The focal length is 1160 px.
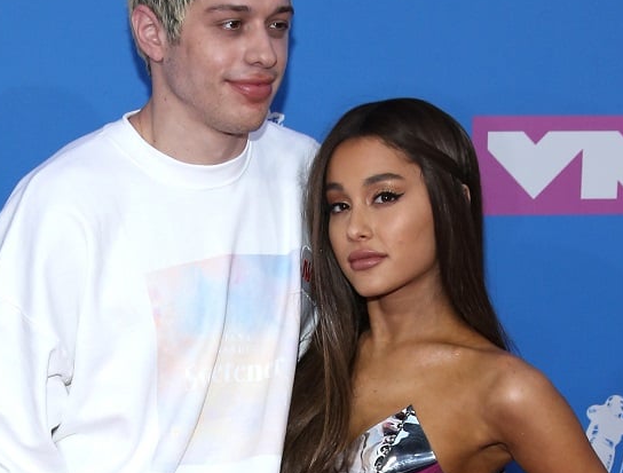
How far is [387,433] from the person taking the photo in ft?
5.79

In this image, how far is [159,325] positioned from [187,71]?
392 mm

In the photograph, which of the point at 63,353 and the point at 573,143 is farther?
the point at 573,143

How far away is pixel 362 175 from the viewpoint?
180cm

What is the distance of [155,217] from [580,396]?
3.97 ft

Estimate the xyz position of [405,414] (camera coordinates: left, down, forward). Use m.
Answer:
(-0.15, 0.27, 1.77)

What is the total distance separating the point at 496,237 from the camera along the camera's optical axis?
2.49 meters

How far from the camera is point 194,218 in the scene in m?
1.79

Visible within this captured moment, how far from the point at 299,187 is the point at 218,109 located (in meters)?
0.25

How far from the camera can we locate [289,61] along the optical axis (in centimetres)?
239

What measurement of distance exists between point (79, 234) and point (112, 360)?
0.64 feet

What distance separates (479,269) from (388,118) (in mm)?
283

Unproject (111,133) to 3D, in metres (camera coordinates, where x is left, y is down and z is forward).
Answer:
(0.31, -0.16, 1.83)

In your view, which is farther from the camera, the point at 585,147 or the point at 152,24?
the point at 585,147

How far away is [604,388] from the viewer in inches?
101

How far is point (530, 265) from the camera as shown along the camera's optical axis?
2.51 meters

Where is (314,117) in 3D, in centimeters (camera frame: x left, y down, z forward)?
(-1, -25, 242)

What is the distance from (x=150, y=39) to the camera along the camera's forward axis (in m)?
1.85

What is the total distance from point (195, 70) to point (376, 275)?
419mm

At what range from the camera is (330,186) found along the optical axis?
1.85m

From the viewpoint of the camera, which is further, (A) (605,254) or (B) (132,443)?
(A) (605,254)
